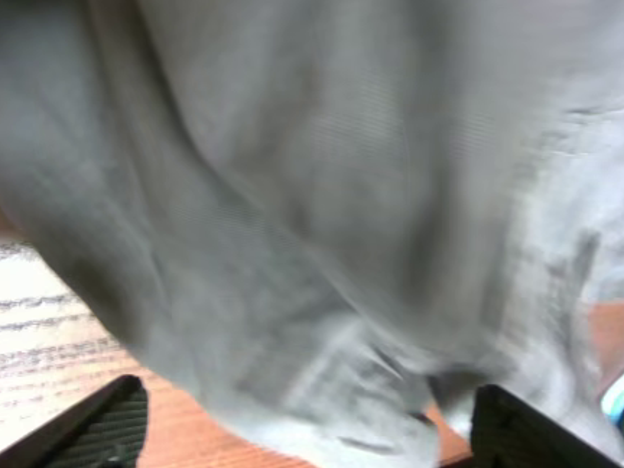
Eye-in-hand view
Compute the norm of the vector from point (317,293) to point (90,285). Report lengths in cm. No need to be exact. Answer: 6 cm
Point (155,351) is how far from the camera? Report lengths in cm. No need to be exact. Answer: 12 cm
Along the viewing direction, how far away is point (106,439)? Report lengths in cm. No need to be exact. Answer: 8 cm
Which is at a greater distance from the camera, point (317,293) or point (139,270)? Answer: point (317,293)
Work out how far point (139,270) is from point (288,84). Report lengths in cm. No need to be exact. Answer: 5 cm
